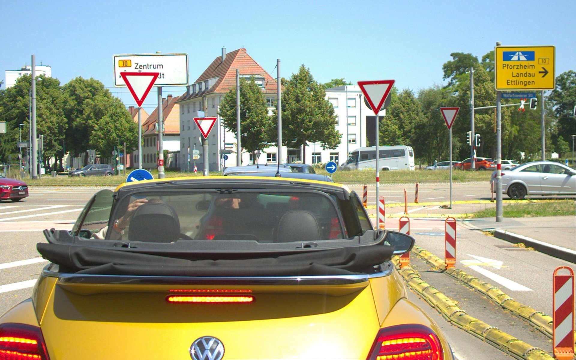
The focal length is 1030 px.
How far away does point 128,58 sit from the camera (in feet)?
83.3

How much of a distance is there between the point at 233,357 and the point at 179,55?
22597 millimetres

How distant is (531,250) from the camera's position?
18.6 m

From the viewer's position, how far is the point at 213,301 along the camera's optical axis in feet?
11.0

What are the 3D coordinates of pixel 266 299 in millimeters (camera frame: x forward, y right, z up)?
(3335, -64, -398)

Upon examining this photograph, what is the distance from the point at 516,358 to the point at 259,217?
13.6 ft

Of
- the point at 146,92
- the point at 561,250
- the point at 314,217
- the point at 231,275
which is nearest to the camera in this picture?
the point at 231,275

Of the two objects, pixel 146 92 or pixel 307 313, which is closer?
pixel 307 313

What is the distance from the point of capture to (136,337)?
3424 millimetres

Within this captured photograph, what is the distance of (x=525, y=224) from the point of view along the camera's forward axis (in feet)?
81.3

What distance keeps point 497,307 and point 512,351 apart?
2.79 m

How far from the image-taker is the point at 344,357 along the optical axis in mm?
3391

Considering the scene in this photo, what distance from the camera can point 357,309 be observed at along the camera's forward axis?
3.57 meters

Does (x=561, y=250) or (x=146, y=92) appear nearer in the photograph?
(x=561, y=250)

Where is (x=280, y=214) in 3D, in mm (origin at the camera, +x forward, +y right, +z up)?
(4664, -26, -173)

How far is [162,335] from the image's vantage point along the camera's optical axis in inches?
134

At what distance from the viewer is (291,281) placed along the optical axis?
364cm

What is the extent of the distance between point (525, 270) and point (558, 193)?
2334 cm

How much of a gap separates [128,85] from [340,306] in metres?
22.4

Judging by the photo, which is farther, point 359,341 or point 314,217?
point 314,217

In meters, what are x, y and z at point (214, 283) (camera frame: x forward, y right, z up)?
(3.68, -0.26, -0.38)

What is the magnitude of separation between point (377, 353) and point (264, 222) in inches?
52.2

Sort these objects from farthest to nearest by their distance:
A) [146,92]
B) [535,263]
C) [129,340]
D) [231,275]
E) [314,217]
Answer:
[146,92], [535,263], [314,217], [231,275], [129,340]
